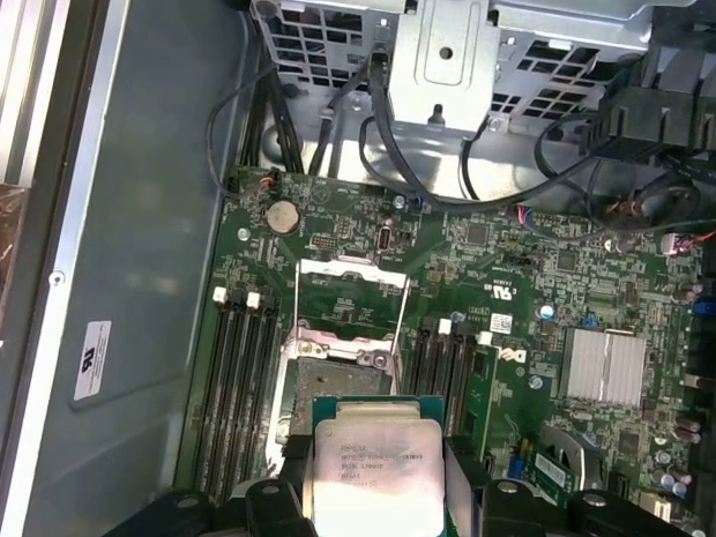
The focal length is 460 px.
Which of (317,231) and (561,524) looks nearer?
(561,524)

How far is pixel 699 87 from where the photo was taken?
0.223m

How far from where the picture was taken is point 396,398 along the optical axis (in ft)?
0.539

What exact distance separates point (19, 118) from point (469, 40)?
317mm

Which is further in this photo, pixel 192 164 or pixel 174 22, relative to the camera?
pixel 192 164

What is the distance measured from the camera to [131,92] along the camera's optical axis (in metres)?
0.163

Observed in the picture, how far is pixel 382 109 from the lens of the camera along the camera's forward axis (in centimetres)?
22.4

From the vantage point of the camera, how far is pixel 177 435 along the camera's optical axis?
27.9 centimetres

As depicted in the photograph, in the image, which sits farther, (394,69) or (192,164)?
(192,164)

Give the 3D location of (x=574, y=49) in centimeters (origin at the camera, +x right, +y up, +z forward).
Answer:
(10.6, 10.8, 22.6)

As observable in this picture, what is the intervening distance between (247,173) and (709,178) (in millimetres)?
251

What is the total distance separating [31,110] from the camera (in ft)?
1.071

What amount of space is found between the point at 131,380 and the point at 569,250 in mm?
260

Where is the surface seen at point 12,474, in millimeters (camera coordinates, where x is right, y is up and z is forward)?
(-104, -62, 135)

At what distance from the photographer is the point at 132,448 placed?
0.224 meters

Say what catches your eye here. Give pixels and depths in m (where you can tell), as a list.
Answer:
- cpu cover [347,265]
- ribbed silver heatsink [604,367]: 0.271 m
- held cpu [373,471]: 0.150 m

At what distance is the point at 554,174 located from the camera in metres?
0.279

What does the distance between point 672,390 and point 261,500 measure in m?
0.280
